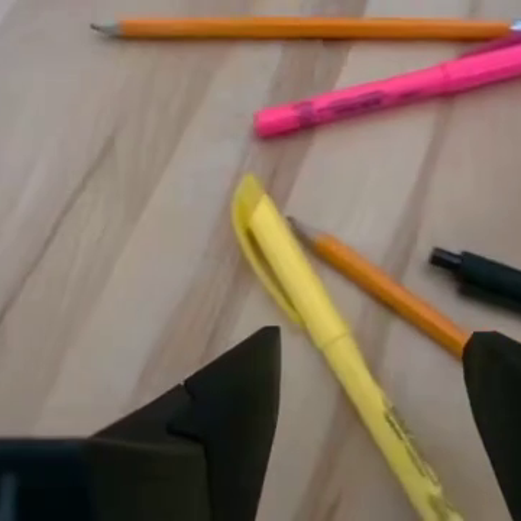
Q1. If the yellow highlighter near (x=323, y=326) is pushed straight away from the pink highlighter near (x=423, y=84), which way does the yellow highlighter near (x=323, y=326) slide in the image, right or left?
A1. left

Q2. If a bug swapped left and right in a detector, which object would it wrongly call the right one, the yellow highlighter near (x=323, y=326) or the pink highlighter near (x=423, y=84)?
A2. the yellow highlighter

Q3. If the orange pencil near (x=388, y=295) were pushed a little toward the right edge of the frame, would it get farther from the centre?
A3. yes

